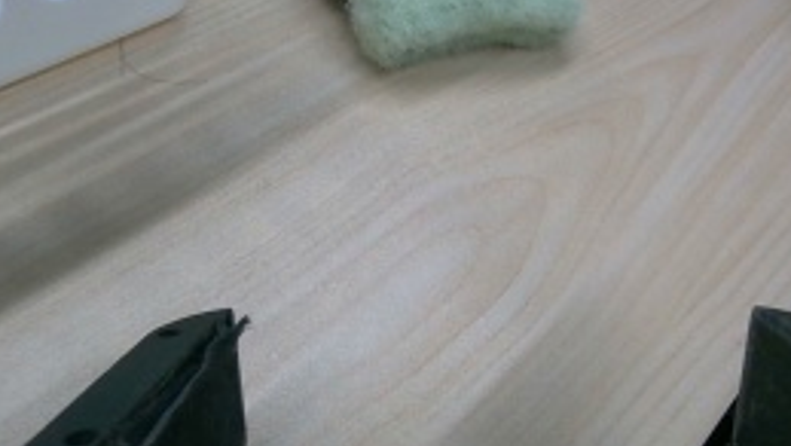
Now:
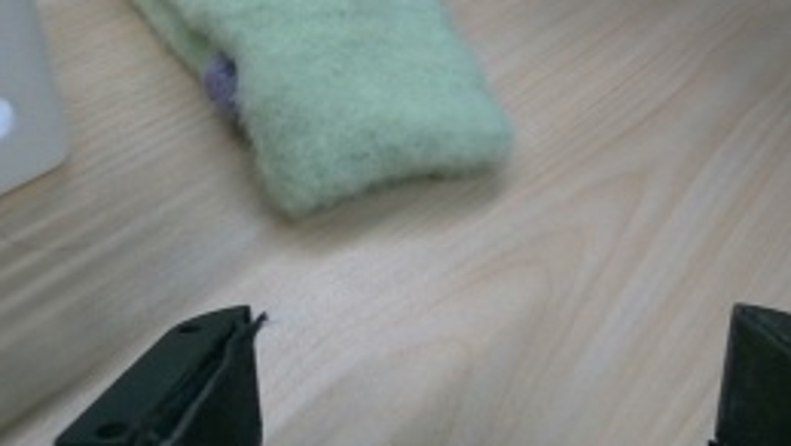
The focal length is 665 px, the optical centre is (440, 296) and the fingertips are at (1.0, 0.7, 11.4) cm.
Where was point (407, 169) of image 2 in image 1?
[488, 24]
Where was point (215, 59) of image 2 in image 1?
out of view
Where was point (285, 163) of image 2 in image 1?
[381, 10]
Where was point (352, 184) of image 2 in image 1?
[440, 33]
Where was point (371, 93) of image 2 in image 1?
out of view
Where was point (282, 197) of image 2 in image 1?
[377, 41]
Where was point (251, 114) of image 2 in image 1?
out of view
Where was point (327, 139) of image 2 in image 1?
out of view
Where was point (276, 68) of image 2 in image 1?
out of view
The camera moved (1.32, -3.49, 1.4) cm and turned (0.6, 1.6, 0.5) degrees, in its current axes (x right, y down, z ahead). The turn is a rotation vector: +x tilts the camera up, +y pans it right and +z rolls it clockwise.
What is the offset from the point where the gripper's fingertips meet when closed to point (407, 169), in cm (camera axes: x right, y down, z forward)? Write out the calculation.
Same point in image 1: (488, 24)
Lens distortion: small
Without the rotation = (488, 24) rotated by (-0.6, -1.6, -0.5) degrees = (467, 32)
Disparity in y = 32 − 169 = -137 px
Pixels from centre = 32 − 296 = -264 px
Depth = (focal length × move down − pixels from centre × move ahead) ÷ disparity = (665 × (-3.49) − (-264) × 1.4) ÷ (-137) = (-2320.85 − (-369.6)) ÷ (-137) = -1951.25 ÷ (-137) = 14.2 cm
Right of the camera = (x − centre x) × depth ÷ focal length = (407 − 440) × 14.2 ÷ 665 = -0.7 cm
Down from the camera = (y − centre y) × depth ÷ focal length = (169 − 296) × 14.2 ÷ 665 = -2.7 cm
From the fingertips = (right, down, depth) − fingertips = (-0.7, -2.7, 14.2) − (1.0, 0.7, 11.4) = (-1.7, -3.4, 2.8) cm
Would the fingertips close on that exact spot? no
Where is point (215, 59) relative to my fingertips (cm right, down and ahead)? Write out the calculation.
Same point in image 1: out of view, so can't triangulate
Depth ≈ 14.4 cm
Right of the camera = (x − centre x) × depth ÷ focal length = (215 − 440) × 14.4 ÷ 665 = -4.9 cm
Down from the camera = (y − centre y) × depth ÷ focal length = (59 − 296) × 14.4 ÷ 665 = -5.1 cm
From the fingertips = (right, down, depth) − fingertips = (-4.9, -5.1, 14.4) − (1.0, 0.7, 11.4) = (-5.9, -5.8, 3.0) cm
Would the fingertips close on that exact spot? no
